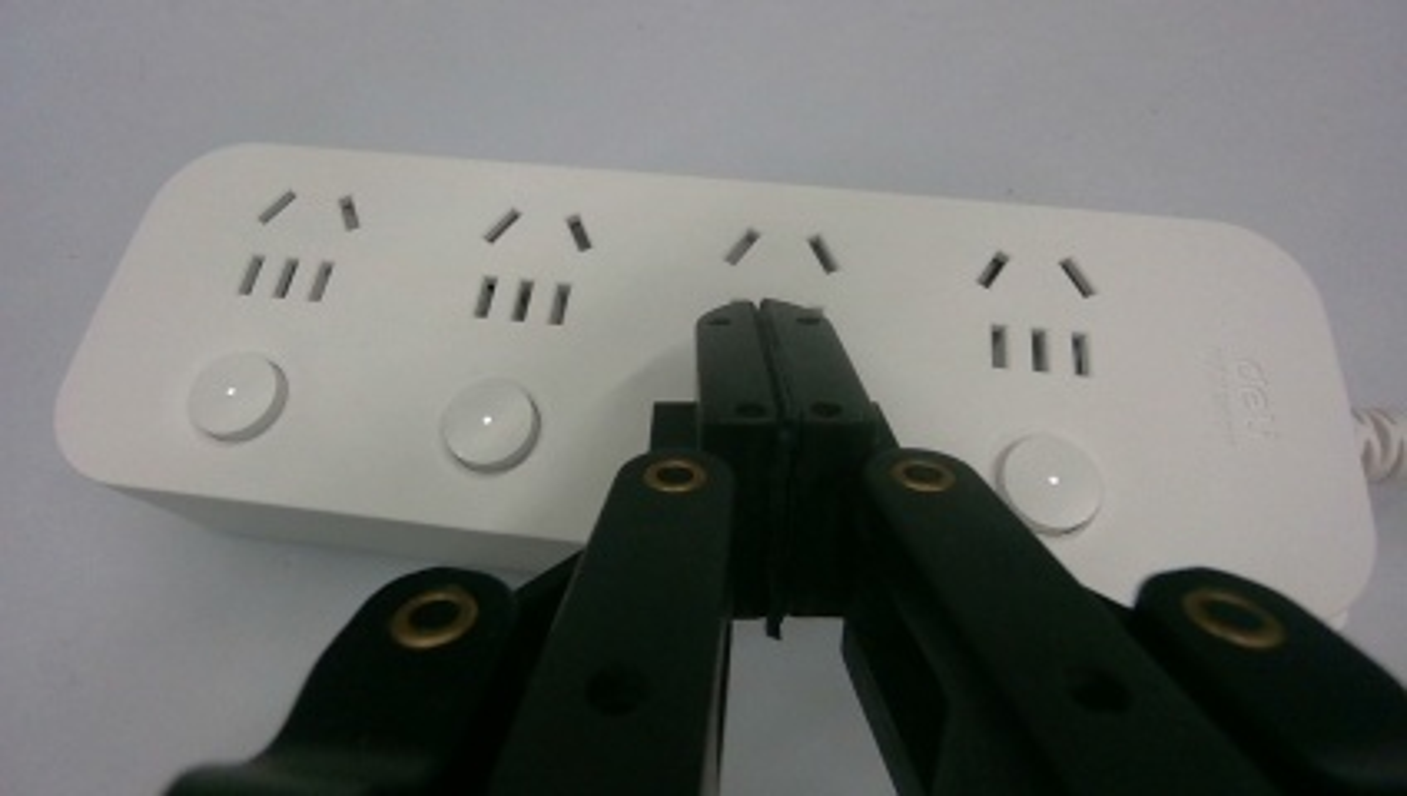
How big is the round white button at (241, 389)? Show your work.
Real span ≈ 1.4 cm
Endpoints: (216, 440), (258, 357)
Span in pixels = √((258 - 216)² + (440 - 357)²) = 93 px
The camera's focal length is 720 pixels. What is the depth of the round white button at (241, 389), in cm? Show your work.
Depth = focal length · real span / span in pixels = 720 · 1.4 / 93 = 10.8 cm
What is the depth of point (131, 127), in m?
0.18
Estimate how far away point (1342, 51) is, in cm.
17.6
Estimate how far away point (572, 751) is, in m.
0.05
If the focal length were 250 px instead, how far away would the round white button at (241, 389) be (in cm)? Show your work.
Depth = focal length · real span / span in pixels = 250 · 1.4 / 93 = 3.8 cm
